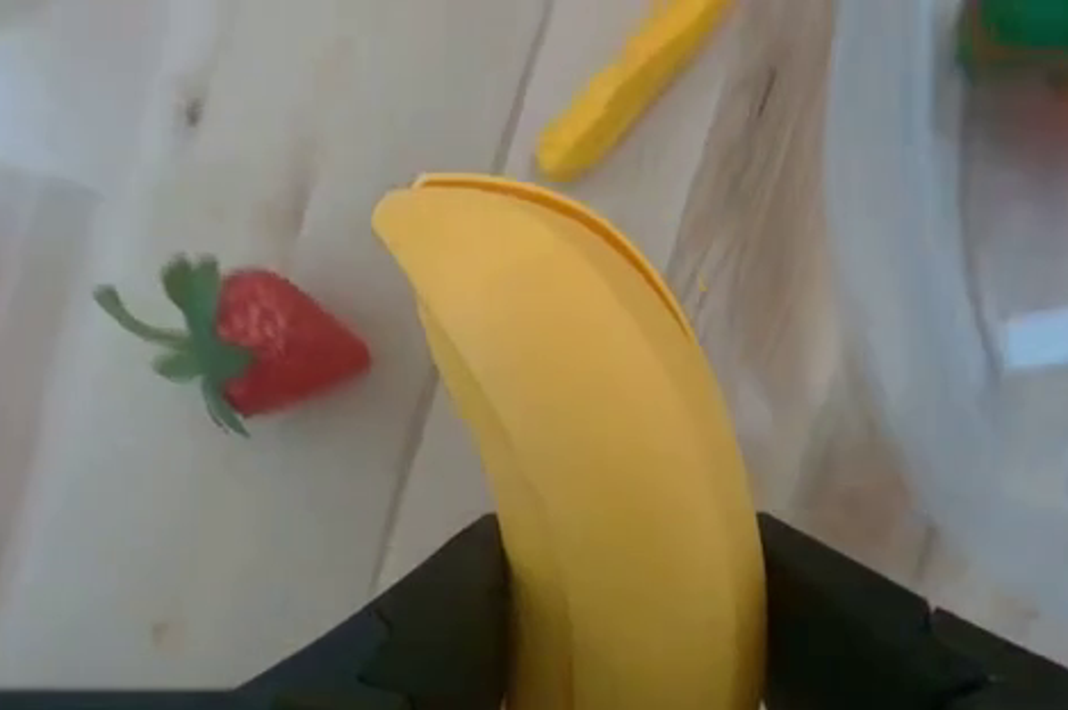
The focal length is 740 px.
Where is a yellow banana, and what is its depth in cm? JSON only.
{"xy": [565, 351], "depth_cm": 8.5}
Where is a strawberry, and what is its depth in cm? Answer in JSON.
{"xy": [267, 351], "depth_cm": 15.1}
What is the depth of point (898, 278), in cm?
12.9
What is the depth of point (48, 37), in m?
0.179
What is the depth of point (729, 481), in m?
0.086
